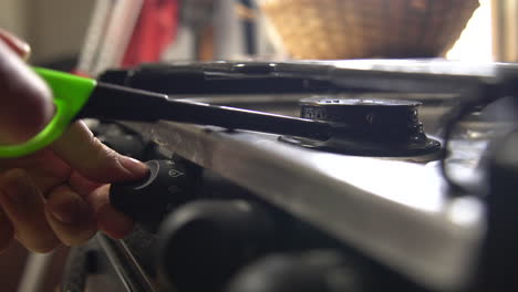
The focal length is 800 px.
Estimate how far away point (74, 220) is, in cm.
46.9
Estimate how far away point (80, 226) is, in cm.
47.3
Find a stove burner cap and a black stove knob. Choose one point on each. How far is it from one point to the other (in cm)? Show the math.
Stove burner cap: pixel (368, 127), depth: about 39.7 cm
Black stove knob: pixel (156, 191), depth: about 39.5 cm
Difference across the image: about 11.0 cm
Depth difference = 39.7 - 39.5 = 0.2 cm
Straight-line distance = sqrt(difference across the image^2 + depth difference^2) = sqrt(11.0^2 + 0.2^2) = 11.0 cm
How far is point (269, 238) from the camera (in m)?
0.314
